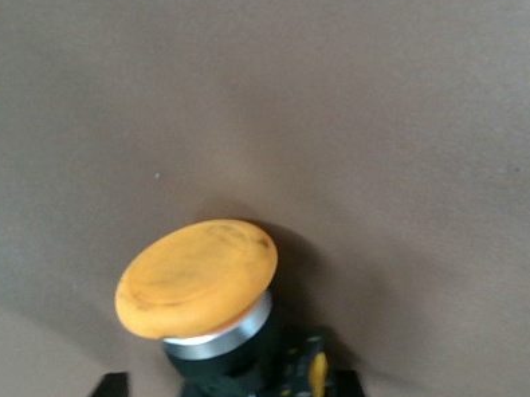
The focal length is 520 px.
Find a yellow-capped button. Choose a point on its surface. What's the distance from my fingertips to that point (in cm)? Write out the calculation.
Where the fingertips would meet: pixel (231, 395), depth ≈ 16.4 cm
Yellow-capped button: pixel (189, 286), depth ≈ 11.6 cm
Forward = object depth - fingertip depth = 11.6 - 16.4 = -4.8 cm
Right of the fingertips ≈ -0.6 cm
Down from the fingertips ≈ -4.3 cm
Straight-line distance = sqrt(forward^2 + right^2 + down^2) = sqrt((-4.8)^2 + (-0.6)^2 + (-4.3)^2) = 6.5 cm
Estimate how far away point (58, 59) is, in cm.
12.2
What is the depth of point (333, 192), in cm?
12.5
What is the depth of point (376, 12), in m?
0.104
